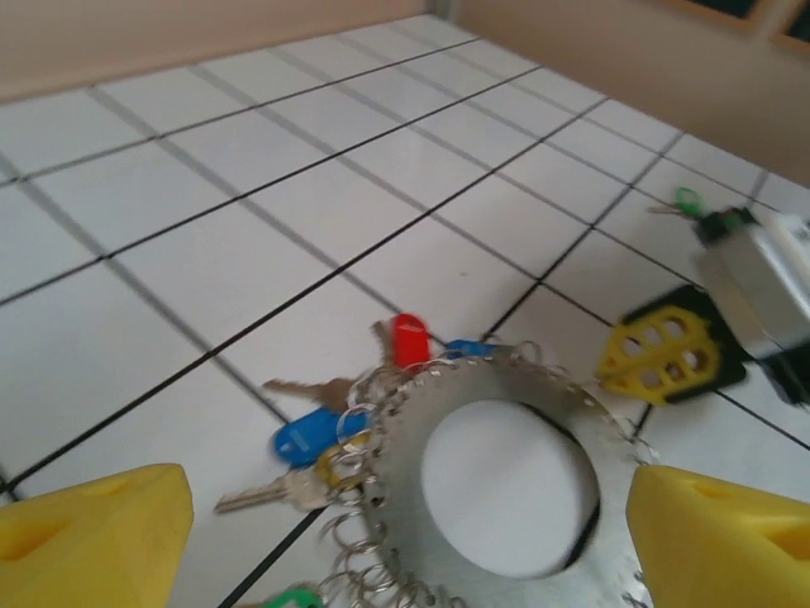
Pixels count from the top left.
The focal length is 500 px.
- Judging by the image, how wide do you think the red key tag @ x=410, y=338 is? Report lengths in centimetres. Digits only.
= 2.2
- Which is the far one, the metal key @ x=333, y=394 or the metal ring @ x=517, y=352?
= metal ring
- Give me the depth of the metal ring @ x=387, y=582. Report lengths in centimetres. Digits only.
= 20.5
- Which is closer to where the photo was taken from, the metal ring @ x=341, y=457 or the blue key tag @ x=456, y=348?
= metal ring
